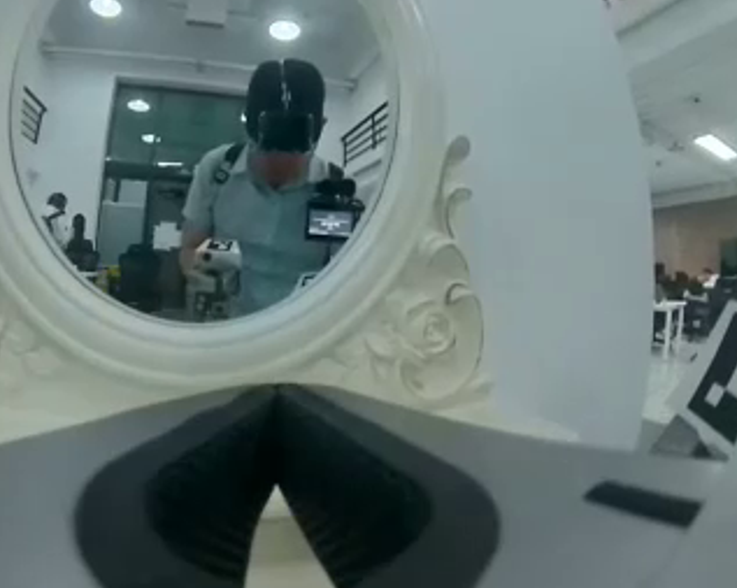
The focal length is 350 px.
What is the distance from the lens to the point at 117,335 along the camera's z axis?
253mm

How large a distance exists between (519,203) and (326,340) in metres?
0.32

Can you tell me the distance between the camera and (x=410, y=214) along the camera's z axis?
1.209 ft

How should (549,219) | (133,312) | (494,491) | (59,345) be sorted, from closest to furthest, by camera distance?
(494,491), (59,345), (133,312), (549,219)

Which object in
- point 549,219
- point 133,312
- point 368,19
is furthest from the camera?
point 549,219

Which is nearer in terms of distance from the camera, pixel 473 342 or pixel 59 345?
pixel 59 345

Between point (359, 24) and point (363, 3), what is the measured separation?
0.04 metres

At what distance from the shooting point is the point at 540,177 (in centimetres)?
49.3

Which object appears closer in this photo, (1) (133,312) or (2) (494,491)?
(2) (494,491)

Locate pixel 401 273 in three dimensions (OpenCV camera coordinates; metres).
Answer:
(0.034, -0.021, 0.375)

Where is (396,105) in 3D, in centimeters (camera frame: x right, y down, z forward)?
(4.2, -22.3, 39.1)

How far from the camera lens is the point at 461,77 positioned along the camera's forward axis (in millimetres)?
414

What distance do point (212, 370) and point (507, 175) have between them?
0.43 metres

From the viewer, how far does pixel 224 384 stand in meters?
0.30

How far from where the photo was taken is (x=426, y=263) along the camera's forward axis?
386 millimetres

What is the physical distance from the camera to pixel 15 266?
204mm

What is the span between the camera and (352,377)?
1.195 ft

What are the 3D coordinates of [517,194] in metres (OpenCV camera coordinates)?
(0.206, -0.127, 0.467)

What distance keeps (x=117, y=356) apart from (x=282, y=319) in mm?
151

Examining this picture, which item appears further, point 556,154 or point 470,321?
point 556,154

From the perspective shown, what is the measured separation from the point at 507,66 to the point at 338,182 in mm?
339

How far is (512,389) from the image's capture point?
1.556 ft

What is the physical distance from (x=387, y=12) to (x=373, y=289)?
349 millimetres
